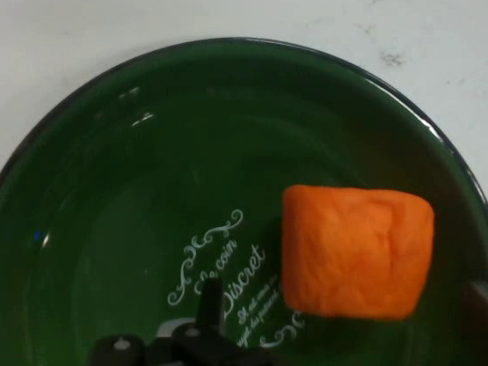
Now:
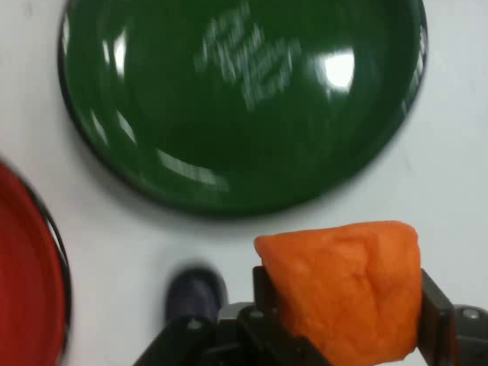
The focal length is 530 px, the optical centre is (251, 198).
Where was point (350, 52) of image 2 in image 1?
hidden
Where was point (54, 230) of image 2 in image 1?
out of view
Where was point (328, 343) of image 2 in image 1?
moved
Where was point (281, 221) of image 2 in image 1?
out of view
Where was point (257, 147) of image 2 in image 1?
out of view
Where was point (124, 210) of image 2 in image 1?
out of view
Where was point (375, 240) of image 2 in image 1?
moved
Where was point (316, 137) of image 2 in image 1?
out of view
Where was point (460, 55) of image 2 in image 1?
out of view
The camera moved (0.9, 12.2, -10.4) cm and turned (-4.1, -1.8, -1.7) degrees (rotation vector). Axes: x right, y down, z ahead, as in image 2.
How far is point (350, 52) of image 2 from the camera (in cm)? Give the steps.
Match in image 1: hidden, so can't triangulate
Depth by eye ≈ 35.1 cm
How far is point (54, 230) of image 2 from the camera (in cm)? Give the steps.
Match in image 1: out of view, so can't triangulate
Depth by eye ≈ 32.6 cm
